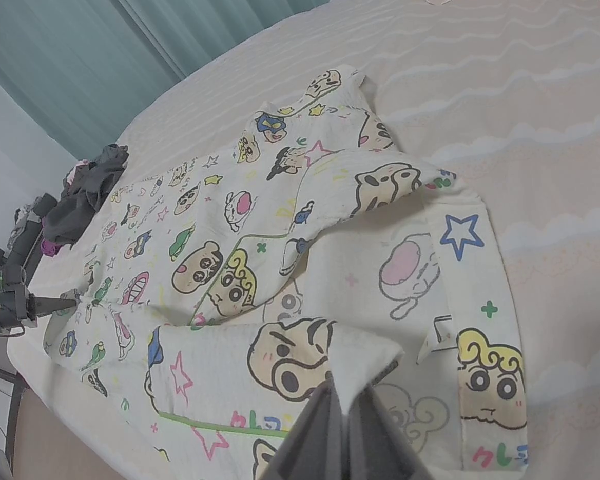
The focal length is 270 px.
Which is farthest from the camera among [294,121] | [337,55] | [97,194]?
[97,194]

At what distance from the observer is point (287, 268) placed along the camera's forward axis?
0.169 metres

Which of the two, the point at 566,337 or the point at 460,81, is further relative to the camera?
the point at 460,81

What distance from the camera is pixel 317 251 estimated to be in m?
0.156

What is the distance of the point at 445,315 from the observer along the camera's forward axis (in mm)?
115

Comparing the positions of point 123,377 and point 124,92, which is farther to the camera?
point 124,92

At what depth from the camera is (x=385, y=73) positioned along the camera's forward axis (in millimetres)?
278

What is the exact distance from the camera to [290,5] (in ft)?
3.716

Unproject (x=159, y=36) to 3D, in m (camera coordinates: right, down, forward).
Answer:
(-0.885, -1.212, 1.287)

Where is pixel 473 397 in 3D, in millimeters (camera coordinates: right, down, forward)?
(73, 69, 90)

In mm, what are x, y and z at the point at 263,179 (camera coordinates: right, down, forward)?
(-38, -62, 271)

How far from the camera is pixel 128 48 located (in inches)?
52.30

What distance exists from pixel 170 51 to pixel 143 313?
182.2cm

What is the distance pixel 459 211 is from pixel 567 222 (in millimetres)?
67

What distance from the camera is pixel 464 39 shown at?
0.252 meters

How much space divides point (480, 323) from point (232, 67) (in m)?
0.940

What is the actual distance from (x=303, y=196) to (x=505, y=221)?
130 mm

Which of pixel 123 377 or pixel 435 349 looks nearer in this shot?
pixel 435 349

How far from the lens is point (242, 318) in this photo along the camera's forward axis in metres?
0.182

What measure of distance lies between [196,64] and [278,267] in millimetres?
1801

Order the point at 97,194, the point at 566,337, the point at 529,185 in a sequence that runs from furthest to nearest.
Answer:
the point at 97,194, the point at 529,185, the point at 566,337

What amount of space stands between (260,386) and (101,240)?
48.6 cm

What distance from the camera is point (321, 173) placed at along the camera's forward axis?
177mm
